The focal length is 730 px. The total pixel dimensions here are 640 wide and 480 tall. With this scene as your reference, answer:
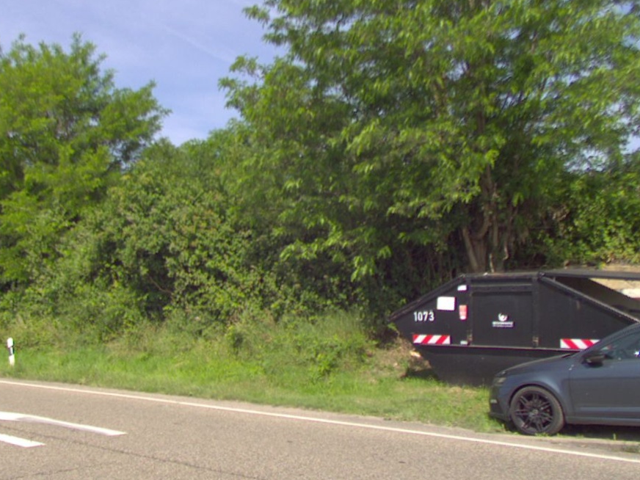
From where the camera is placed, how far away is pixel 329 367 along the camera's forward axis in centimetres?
1497

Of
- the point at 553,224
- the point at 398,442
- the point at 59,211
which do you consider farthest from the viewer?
the point at 59,211

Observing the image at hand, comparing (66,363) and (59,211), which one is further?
(59,211)

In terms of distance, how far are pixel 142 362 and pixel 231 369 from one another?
130 inches

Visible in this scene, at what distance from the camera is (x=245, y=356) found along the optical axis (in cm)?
1644

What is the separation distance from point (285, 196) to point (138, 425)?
26.2 feet

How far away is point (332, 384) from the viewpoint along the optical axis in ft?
47.6

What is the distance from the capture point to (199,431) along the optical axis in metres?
9.55

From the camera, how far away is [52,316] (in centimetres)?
2414

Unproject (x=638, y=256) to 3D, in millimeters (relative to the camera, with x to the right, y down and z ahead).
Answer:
(6951, 417, 17678)

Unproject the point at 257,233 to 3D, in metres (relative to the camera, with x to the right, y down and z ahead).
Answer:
(-1.69, -0.17, 19.80)

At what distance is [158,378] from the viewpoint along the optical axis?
640 inches

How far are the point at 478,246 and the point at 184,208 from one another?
7.81 meters

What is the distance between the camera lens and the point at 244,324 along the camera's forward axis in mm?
17378

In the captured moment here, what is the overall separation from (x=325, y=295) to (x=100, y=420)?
828cm

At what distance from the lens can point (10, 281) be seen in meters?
28.0

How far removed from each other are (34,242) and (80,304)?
4.23 m

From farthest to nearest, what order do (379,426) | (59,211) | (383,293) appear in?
(59,211) > (383,293) > (379,426)

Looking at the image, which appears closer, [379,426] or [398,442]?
[398,442]

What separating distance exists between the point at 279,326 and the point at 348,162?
13.4ft

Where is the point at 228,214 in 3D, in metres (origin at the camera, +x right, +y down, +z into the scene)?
(-2.59, -0.70, 20.62)

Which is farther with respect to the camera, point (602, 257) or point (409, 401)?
point (602, 257)

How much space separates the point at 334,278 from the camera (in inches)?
701
